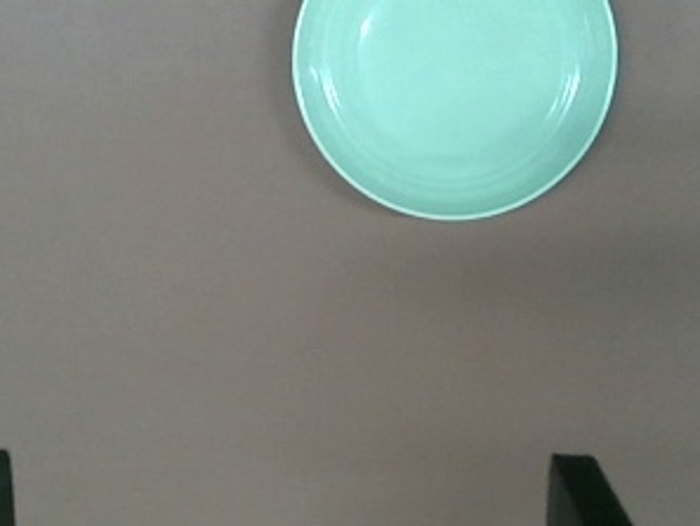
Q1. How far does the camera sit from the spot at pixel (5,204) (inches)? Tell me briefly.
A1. From where the picture was taken, the spot at pixel (5,204) is about 23.7 inches away.

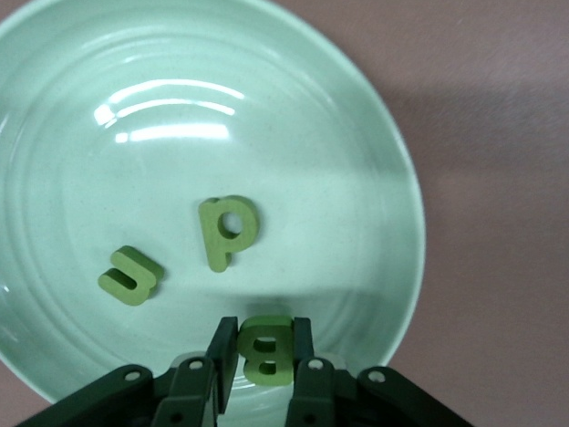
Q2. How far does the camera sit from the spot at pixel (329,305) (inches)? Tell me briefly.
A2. From where the picture was taken, the spot at pixel (329,305) is about 6.5 inches away.

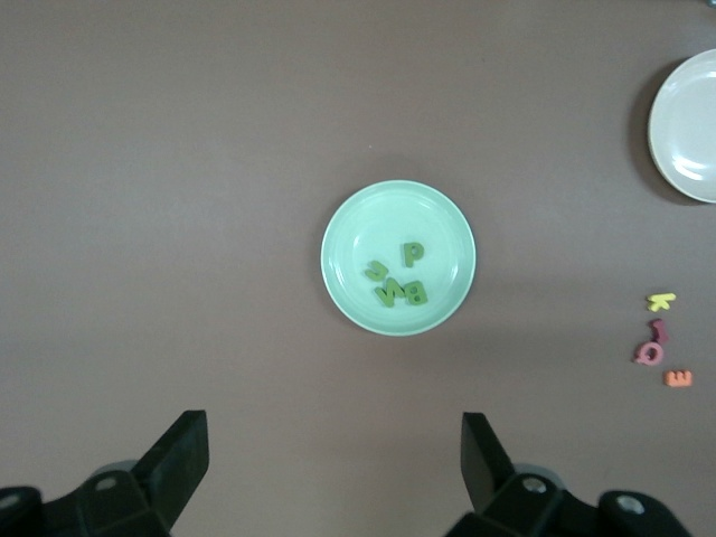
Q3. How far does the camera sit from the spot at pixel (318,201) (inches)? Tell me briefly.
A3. From where the picture was taken, the spot at pixel (318,201) is about 22.6 inches away.

